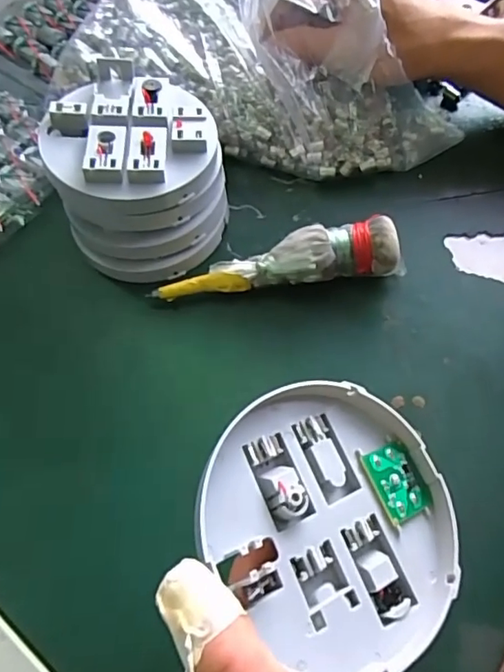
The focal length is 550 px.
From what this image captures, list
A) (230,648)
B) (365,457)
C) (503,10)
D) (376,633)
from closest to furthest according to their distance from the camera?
(230,648) → (376,633) → (365,457) → (503,10)

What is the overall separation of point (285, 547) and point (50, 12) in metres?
0.49

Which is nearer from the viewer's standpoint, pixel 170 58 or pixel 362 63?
pixel 362 63

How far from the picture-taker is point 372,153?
1.226ft

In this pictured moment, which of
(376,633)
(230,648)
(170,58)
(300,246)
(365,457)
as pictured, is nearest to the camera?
(230,648)

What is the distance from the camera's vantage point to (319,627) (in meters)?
0.21

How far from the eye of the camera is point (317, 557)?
22.1 centimetres

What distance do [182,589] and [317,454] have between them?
78 millimetres

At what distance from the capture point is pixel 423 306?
334mm

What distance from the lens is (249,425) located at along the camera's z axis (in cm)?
23.8

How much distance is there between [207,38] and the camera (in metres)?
0.41

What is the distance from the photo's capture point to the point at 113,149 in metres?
0.31

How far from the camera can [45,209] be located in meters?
0.38

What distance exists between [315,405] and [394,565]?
0.230 feet

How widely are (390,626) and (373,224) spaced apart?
20.3cm

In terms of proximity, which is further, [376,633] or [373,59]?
[373,59]

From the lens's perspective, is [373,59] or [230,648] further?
[373,59]

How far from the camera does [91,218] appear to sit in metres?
0.33

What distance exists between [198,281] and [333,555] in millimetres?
179

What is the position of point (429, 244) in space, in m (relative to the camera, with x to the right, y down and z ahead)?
(0.119, -0.061, 0.352)

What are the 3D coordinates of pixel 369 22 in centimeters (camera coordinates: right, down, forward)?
(7.6, -20.3, 32.7)

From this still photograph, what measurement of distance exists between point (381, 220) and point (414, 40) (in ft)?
0.43

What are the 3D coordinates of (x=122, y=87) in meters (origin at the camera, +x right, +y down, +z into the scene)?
(-0.085, -0.163, 0.346)
